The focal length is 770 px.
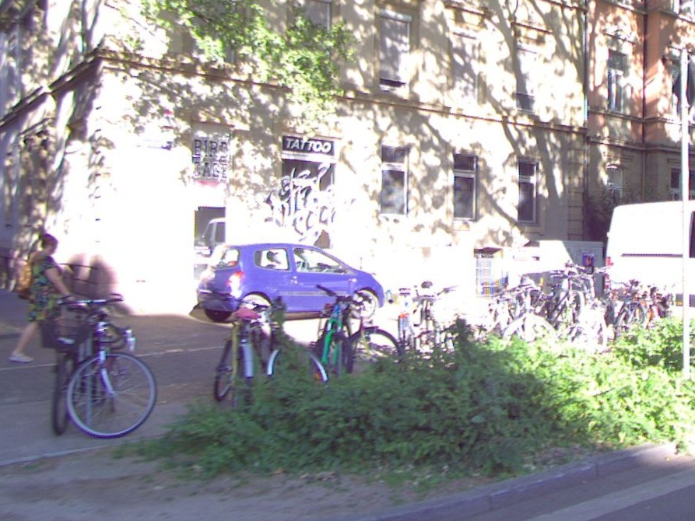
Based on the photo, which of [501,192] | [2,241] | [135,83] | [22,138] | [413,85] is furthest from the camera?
[2,241]

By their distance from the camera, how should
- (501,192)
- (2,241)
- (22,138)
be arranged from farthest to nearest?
(2,241) → (22,138) → (501,192)

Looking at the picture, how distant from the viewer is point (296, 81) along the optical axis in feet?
43.5

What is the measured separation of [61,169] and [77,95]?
220cm

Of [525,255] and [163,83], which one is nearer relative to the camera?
[163,83]

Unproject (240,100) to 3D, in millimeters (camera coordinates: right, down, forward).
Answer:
(-2326, -3447, 17838)

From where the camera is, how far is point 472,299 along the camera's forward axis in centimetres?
1717

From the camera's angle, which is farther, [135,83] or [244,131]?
[244,131]

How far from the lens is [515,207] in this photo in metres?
22.2

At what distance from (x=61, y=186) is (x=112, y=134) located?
407cm

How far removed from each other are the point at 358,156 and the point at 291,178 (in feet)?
5.99

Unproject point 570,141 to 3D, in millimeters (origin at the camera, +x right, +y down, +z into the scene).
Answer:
(6946, -3595, 23319)

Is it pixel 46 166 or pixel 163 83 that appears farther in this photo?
pixel 46 166

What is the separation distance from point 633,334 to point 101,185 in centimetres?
1121

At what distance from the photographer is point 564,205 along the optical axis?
917 inches

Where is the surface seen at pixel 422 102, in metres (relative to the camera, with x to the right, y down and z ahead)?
(2.02, -4.03, 20.27)

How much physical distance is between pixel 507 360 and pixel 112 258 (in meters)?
11.3

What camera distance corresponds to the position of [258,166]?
59.5 ft

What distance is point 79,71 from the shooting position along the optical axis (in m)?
17.8

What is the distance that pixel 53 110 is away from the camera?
807 inches

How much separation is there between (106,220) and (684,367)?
11.9 metres

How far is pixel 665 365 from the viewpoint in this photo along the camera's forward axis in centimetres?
784

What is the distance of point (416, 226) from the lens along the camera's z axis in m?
20.4
